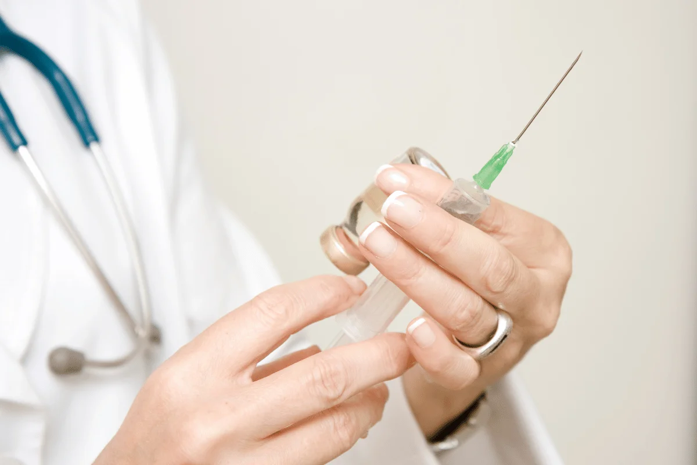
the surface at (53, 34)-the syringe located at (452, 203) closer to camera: syringe located at (452, 203)
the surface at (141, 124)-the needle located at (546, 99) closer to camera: needle located at (546, 99)
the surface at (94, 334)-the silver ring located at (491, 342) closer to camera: silver ring located at (491, 342)
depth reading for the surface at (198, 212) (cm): 34.6
